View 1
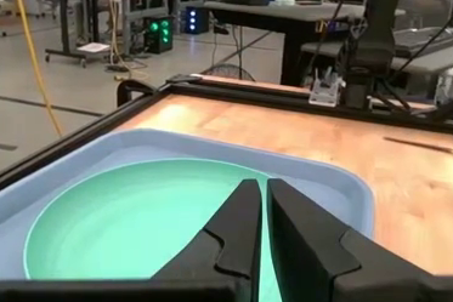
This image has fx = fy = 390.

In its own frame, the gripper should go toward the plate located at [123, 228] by 10.9 cm left and 17.6 cm down.
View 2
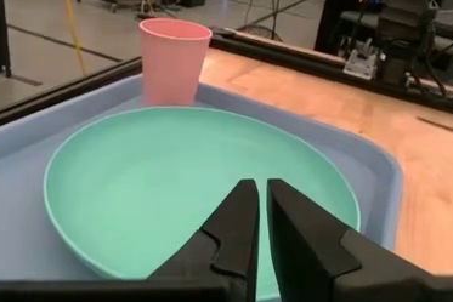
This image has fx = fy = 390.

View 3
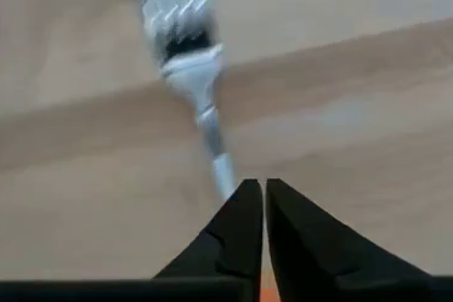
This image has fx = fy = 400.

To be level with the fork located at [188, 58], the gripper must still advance 7.5 cm.
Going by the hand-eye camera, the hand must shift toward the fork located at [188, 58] up.
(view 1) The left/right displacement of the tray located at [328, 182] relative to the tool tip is 12.6 cm right.
